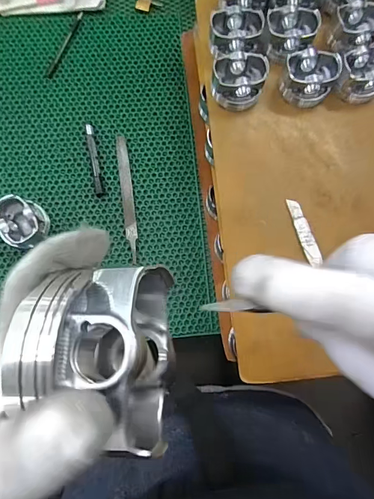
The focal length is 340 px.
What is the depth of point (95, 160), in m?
0.618
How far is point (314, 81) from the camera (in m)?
0.504
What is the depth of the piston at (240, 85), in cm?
52.8
